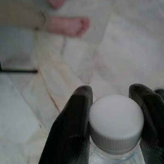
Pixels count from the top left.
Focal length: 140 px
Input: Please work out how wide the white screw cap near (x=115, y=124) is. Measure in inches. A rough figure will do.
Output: Approx. 1 inch.
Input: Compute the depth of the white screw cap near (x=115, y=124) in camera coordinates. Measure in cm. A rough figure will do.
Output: Approx. 7 centimeters.
